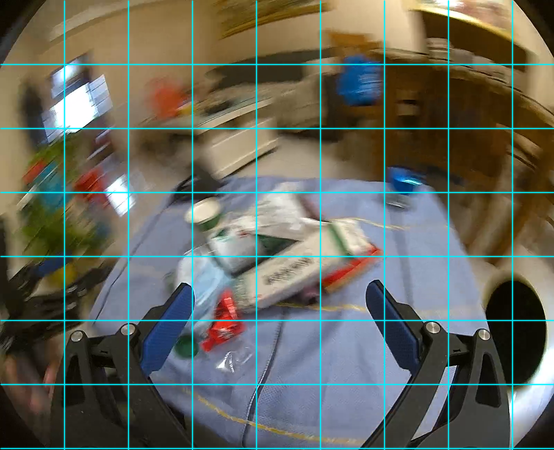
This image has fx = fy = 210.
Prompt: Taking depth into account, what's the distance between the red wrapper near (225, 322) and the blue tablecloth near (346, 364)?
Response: around 137 mm

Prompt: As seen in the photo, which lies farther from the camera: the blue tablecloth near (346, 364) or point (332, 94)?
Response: point (332, 94)

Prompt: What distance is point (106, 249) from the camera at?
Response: around 1026 mm

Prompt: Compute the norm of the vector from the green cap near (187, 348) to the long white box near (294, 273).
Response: around 164 mm

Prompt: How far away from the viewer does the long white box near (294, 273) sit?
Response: around 222 mm

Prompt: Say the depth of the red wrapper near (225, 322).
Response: around 205 mm

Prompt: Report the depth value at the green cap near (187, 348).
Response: around 214 mm

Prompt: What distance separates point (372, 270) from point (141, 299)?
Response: around 351 mm

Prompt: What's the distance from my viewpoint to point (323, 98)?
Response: around 1366 mm

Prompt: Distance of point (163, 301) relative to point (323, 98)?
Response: around 1600 mm

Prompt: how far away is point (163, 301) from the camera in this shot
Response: around 270 mm

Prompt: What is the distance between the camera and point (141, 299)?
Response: around 274 mm

